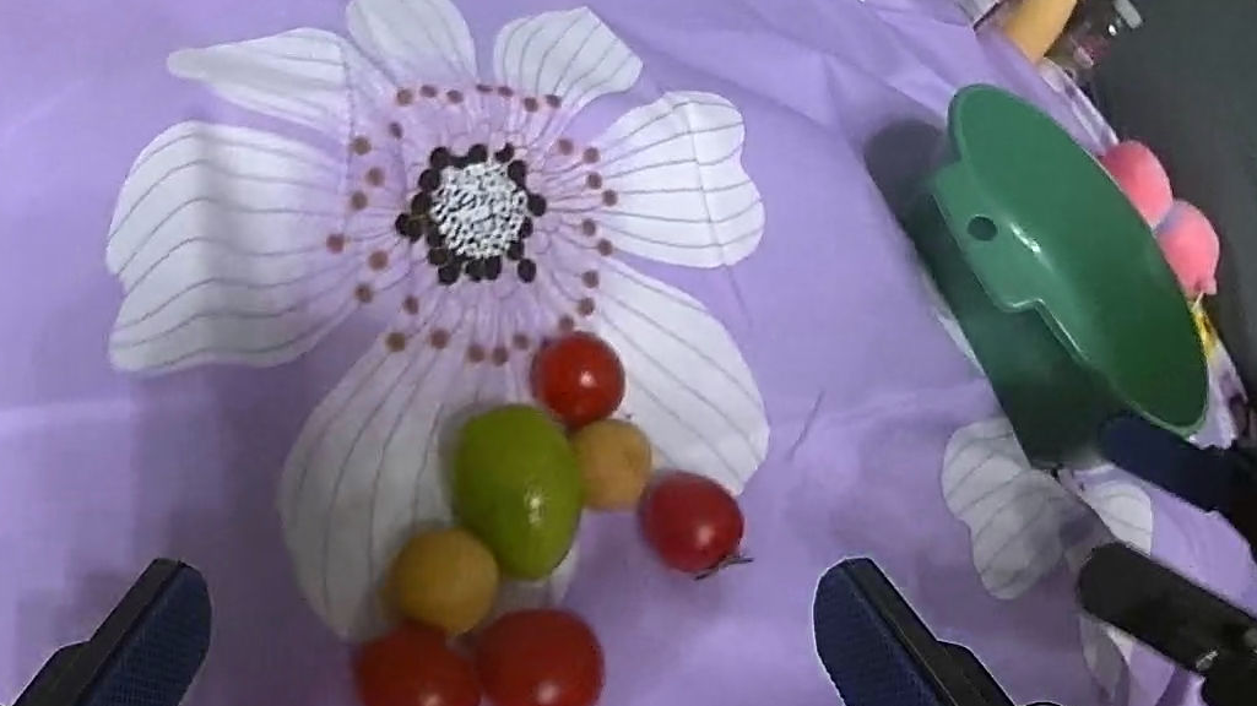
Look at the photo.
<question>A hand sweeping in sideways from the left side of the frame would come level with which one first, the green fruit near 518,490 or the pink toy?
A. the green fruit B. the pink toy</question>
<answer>A. the green fruit</answer>
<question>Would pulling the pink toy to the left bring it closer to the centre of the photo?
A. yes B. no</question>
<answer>A. yes</answer>
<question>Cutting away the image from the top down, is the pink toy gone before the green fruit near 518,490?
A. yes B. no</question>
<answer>A. yes</answer>
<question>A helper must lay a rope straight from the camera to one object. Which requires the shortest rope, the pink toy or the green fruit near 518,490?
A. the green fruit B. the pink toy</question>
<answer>A. the green fruit</answer>
